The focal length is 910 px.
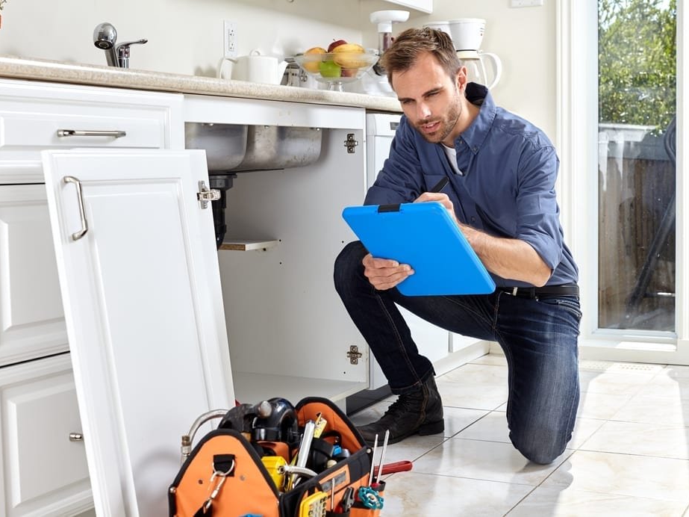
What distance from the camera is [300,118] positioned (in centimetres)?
231

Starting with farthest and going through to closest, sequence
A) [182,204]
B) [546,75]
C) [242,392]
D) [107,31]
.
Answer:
[546,75] → [242,392] → [107,31] → [182,204]

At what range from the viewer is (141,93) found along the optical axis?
1.77 metres

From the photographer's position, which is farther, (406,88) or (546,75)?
(546,75)

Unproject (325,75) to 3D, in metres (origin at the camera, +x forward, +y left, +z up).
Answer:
(2.83, 0.06, 0.57)

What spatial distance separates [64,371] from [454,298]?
1.09 m

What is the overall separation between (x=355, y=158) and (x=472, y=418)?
825 mm

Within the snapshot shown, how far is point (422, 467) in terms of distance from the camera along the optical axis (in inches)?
87.3

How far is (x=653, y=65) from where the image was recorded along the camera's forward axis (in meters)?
3.45

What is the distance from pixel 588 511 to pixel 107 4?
1.72 meters

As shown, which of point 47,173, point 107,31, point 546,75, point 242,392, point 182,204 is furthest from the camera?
point 546,75

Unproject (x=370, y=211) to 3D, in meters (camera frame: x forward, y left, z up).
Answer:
(1.83, -0.05, 0.09)

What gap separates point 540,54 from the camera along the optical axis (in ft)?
11.3

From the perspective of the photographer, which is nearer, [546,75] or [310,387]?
[310,387]

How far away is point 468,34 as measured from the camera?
338 cm

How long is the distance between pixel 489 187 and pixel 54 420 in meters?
1.16

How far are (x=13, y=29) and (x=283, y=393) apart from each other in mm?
1158

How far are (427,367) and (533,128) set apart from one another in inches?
28.2

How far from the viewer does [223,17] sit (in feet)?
9.37

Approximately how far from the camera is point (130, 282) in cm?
164

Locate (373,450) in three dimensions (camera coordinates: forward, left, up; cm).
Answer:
(164, -5, -35)

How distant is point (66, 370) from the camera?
1.64 metres
